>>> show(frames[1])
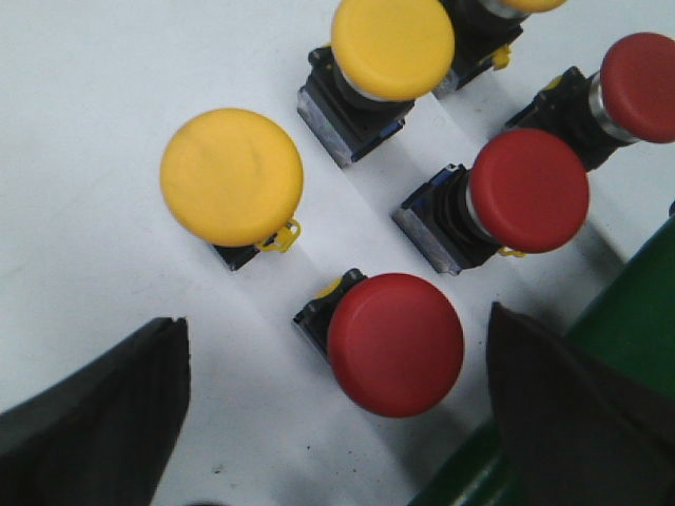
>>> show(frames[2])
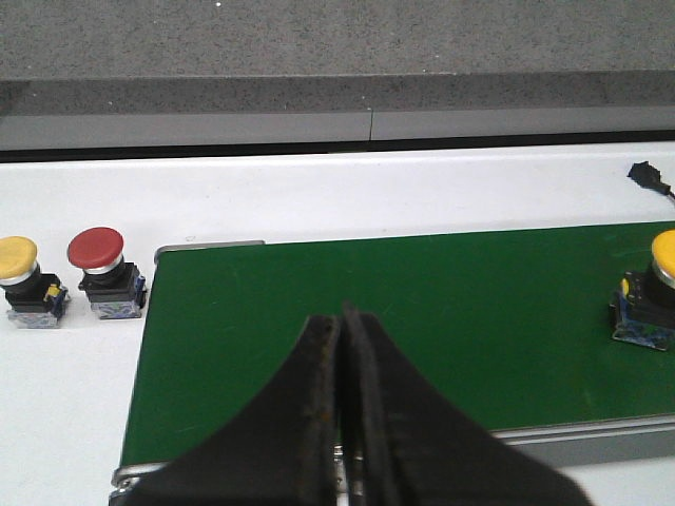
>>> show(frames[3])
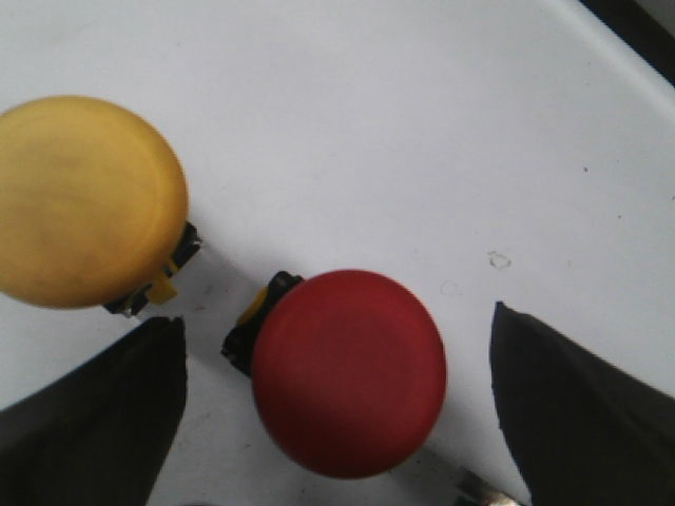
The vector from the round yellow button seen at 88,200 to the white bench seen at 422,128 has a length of 13.3 centimeters.
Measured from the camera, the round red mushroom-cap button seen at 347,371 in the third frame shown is 9.7 centimeters away.
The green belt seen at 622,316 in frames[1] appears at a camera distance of 16.4 centimeters.
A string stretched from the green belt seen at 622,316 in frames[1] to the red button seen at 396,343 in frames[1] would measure 7.8 centimeters.
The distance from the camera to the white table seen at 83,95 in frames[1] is 20.6 centimeters.
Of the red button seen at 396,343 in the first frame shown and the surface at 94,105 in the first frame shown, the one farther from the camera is the surface at 94,105 in the first frame shown.
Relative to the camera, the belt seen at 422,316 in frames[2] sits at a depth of 34.5 centimeters.
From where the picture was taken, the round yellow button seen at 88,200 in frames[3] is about 9.0 centimeters away.
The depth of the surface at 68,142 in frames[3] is 9.1 centimeters.
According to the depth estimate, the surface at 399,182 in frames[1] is 22.8 centimeters from the camera.
